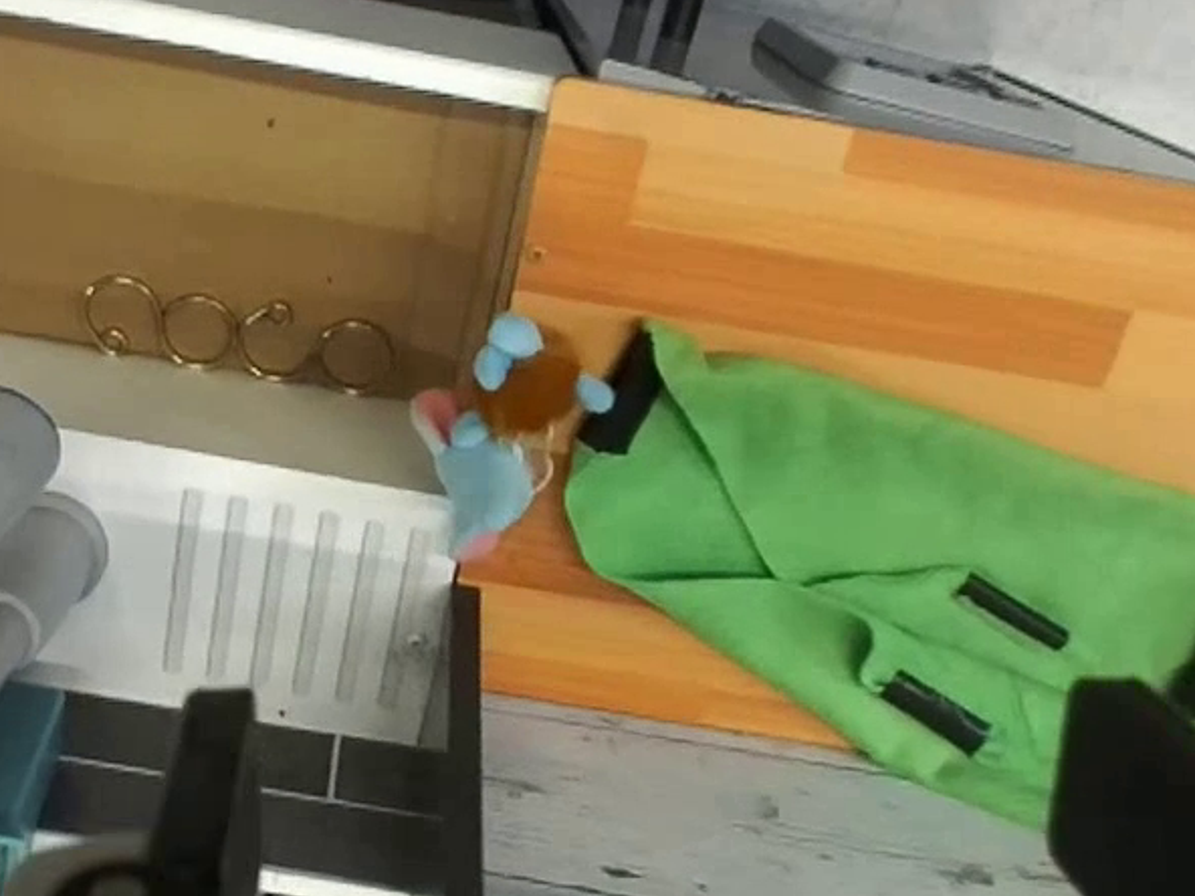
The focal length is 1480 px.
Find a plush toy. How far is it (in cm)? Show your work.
Location: (491, 440)
Opposite edges: (443, 484), (567, 349)
Apparent size = sqrt((567 - 443)^2 + (484 - 349)^2) = 183 px
Real size: about 6.7 cm
Depth = focal length * real size / apparent size = 1480 * 6.7 / 183 = 54.2 cm
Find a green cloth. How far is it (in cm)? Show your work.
Location: (796, 511)
Opposite edges: (884, 765), (993, 431)
Apparent size = sqrt((993 - 884)^2 + (765 - 431)^2) = 351 px
Real size: about 13.8 cm
Depth = focal length * real size / apparent size = 1480 * 13.8 / 351 = 58.2 cm
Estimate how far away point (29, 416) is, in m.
0.41
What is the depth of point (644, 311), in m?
0.53
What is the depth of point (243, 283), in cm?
62.1
